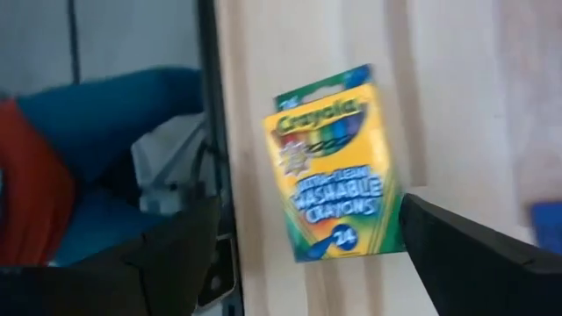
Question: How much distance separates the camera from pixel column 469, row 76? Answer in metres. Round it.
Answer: 0.17 meters

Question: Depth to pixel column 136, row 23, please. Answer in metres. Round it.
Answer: 1.14 meters

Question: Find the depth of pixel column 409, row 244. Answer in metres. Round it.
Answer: 0.10 meters

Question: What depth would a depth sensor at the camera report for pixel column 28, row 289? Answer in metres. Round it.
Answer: 0.04 meters

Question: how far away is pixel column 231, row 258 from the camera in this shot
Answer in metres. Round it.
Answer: 0.22 meters

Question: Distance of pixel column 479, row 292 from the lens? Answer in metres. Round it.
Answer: 0.07 meters

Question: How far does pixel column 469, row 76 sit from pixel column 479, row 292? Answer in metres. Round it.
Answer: 0.14 meters

